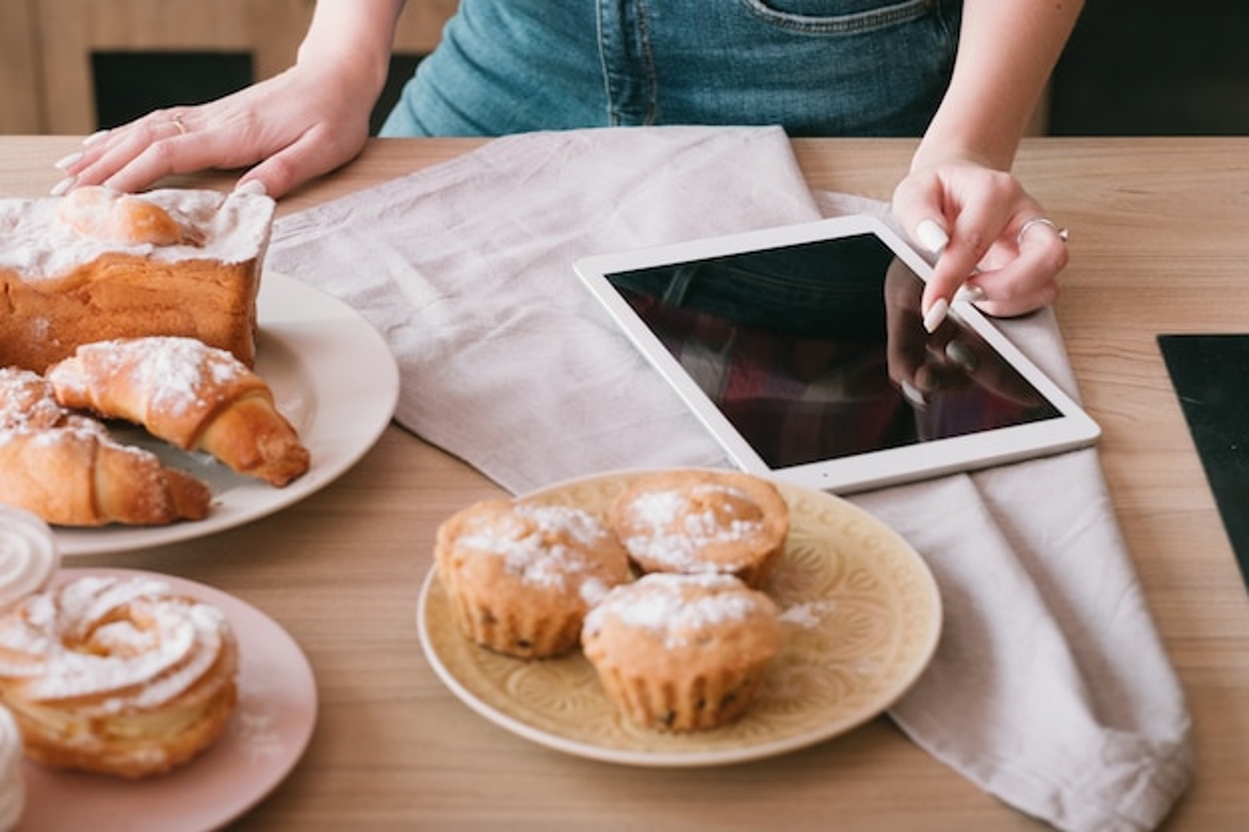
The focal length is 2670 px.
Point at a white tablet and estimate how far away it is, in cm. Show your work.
Location: (831, 356)
Endpoints: (575, 264), (1094, 439)
Span in the image = sqrt((1094 - 575)**2 + (439 - 264)**2) = 548 px
Actual span ~ 29.1 cm
Depth = focal length * actual span / span in the image = 2670 * 29.1 / 548 = 141.8 cm
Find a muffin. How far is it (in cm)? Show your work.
Location: (683, 649)
Endpoints: (585, 655), (779, 641)
Span in the image = sqrt((779 - 585)**2 + (655 - 641)**2) = 195 px
Actual span ~ 8.0 cm
Depth = focal length * actual span / span in the image = 2670 * 8.0 / 195 = 109.5 cm
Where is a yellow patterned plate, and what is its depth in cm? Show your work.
Location: (801, 689)
Endpoints: (453, 693), (940, 609)
Span in the image = sqrt((940 - 453)**2 + (693 - 609)**2) = 494 px
Actual span ~ 21.3 cm
Depth = focal length * actual span / span in the image = 2670 * 21.3 / 494 = 115.1 cm
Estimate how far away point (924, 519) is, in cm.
128.4
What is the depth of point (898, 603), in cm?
118.7
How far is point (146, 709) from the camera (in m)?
1.063
